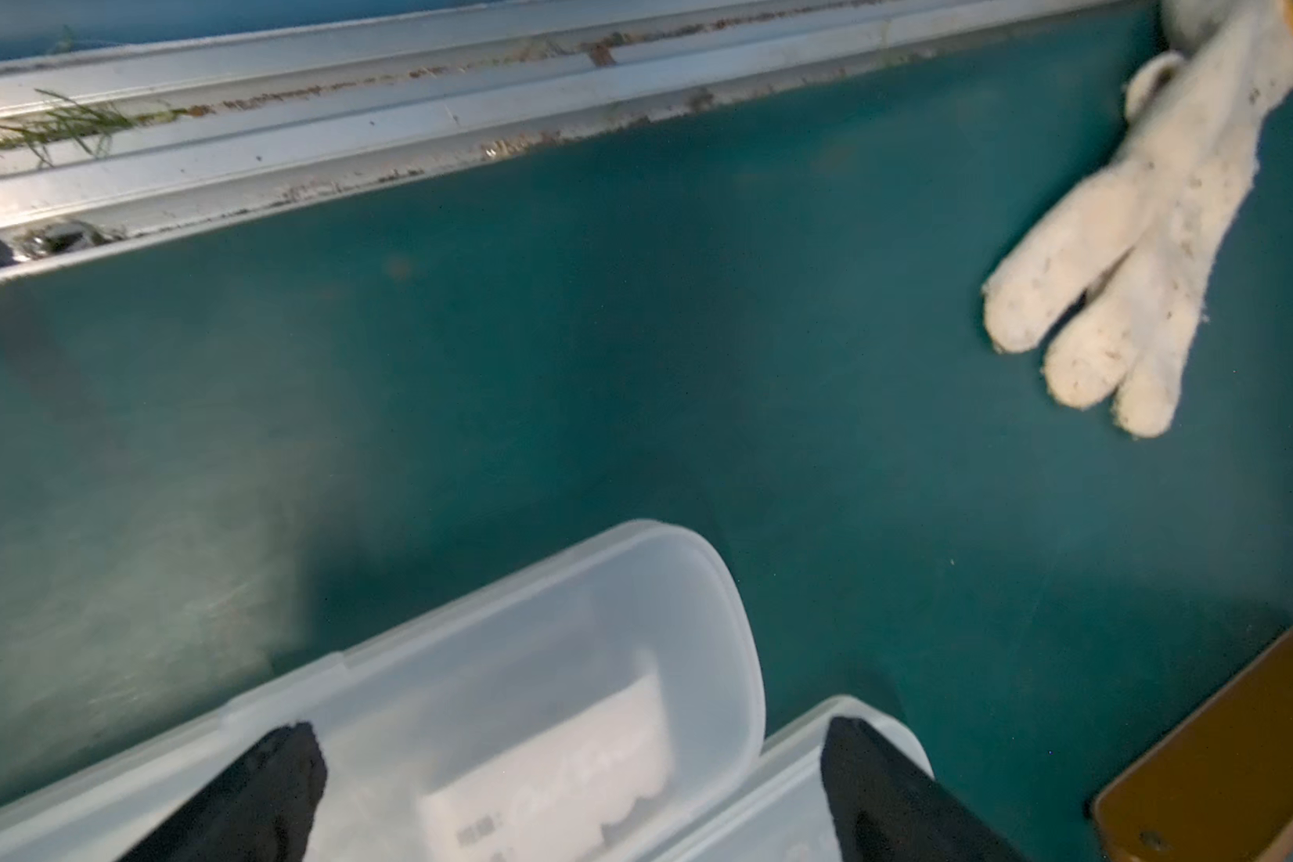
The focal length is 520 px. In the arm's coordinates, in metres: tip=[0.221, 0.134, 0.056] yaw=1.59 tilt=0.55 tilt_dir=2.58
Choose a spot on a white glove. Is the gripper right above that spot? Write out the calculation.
White glove: pixel (1147, 214)
Spot straight below the gripper: (528, 653)
Error right in the picture: about 0.233 m
Error up in the picture: about 0.122 m
Picture right, in the arm's axes = (cos(yaw), sin(yaw)) = (cos(1.59), sin(1.59)) = (-0.019, 1.000)
Picture up, in the arm's axes = (-sin(yaw), cos(yaw)) = (-1.000, -0.019)
Move = error right * picture right + error up * picture up = 0.233 * (-0.019, 1.000) + 0.122 * (-1.000, -0.019) = (-0.126, 0.231) m
New position = tip + move = (0.221, 0.134) + (-0.126, 0.231) = (0.095, 0.365) m
Length of the move = sqrt((-0.126)^2 + 0.231^2) = 0.263 m
Lined up (within 0.02 m)? 0.263 >= 0.02, so no
